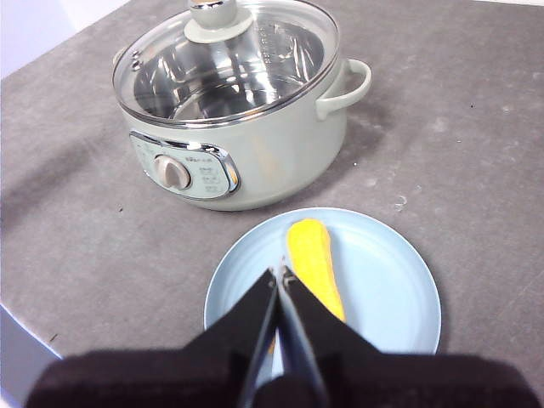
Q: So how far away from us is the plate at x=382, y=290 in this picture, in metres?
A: roughly 0.35m
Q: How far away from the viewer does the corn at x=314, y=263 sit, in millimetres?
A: roughly 337mm
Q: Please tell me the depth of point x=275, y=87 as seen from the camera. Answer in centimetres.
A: roughly 50cm
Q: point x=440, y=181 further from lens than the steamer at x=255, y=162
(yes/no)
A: yes
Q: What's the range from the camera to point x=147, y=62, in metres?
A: roughly 0.44m
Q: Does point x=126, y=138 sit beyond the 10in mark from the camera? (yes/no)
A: yes
